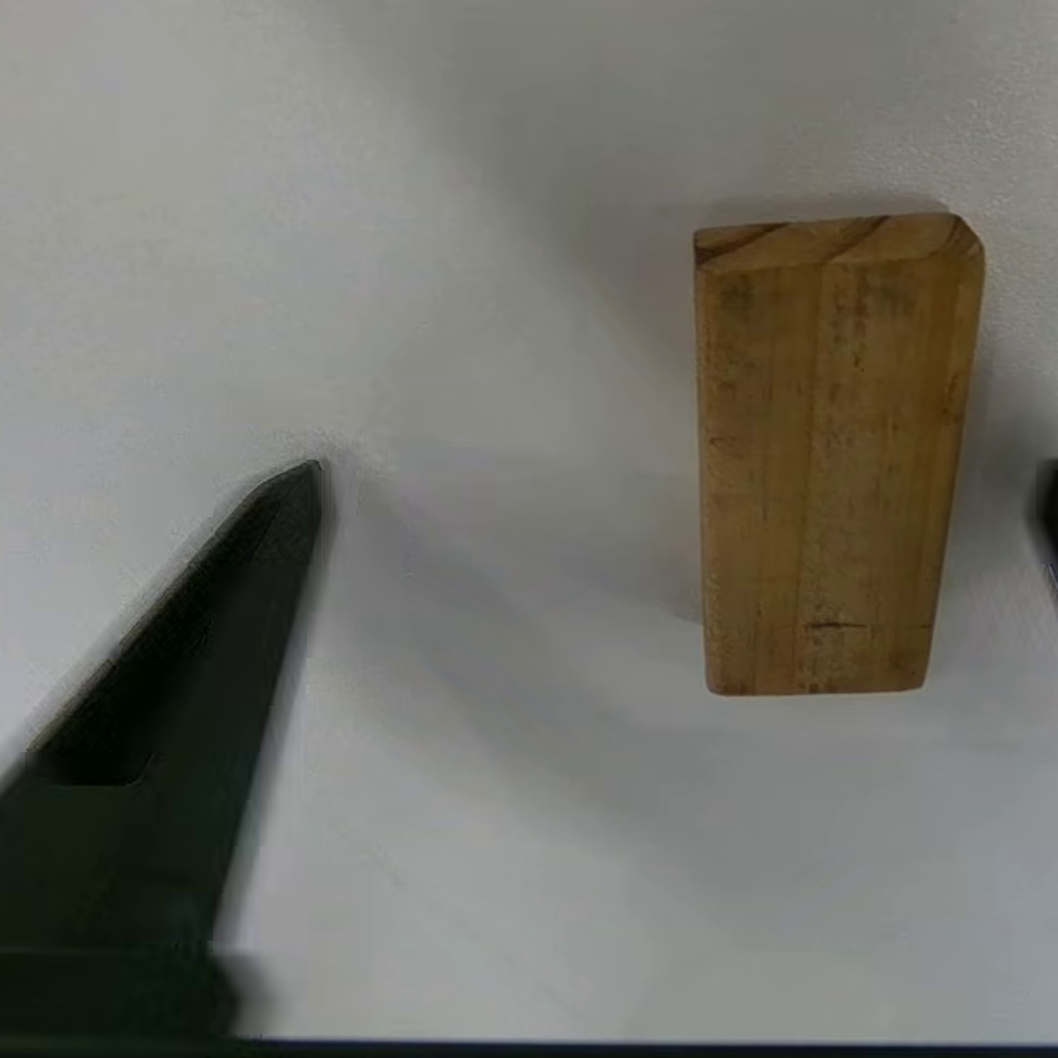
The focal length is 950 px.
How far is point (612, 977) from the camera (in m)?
0.183
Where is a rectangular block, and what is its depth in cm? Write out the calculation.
Position in the image: (833, 299)
Edges: (701, 458), (956, 451)
Apparent size = √((956 − 701)² + (458 − 451)²) = 255 px
Actual size ≈ 2.8 cm
Depth = focal length × actual size / apparent size = 950 × 2.8 / 255 = 10.4 cm
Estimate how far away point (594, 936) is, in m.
0.176
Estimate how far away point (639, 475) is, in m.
0.124
